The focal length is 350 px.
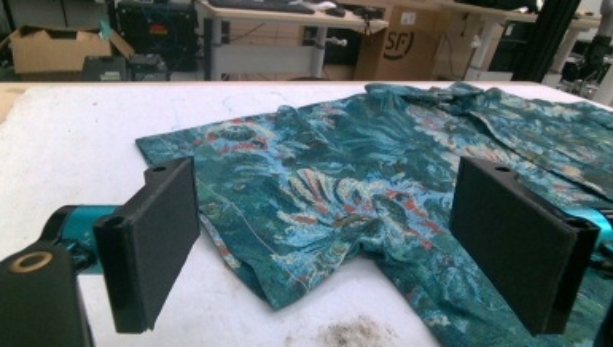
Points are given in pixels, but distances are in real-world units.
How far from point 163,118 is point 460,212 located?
274 mm

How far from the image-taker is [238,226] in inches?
7.40

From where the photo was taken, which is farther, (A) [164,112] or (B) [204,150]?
(A) [164,112]

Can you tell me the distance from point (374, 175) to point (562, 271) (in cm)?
19.5

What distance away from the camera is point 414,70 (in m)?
2.87

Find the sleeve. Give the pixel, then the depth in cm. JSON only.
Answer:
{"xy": [300, 198], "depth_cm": 22.5}

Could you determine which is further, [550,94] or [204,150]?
[550,94]

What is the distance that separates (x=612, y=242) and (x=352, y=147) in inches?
9.02

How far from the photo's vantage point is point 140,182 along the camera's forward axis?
0.719 ft

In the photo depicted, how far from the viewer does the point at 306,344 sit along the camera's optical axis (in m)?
0.14

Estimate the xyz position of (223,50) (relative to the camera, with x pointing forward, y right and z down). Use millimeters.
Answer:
(1851, -449, -668)

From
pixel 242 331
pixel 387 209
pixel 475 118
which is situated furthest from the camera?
pixel 475 118

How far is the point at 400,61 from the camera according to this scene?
2757 mm

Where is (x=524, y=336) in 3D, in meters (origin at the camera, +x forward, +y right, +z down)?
(0.152, 0.095, 0.071)

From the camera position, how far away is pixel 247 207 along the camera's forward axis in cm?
20.1

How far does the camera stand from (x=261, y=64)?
1.96 meters

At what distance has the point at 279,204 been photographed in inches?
8.36

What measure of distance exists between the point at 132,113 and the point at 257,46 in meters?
1.73
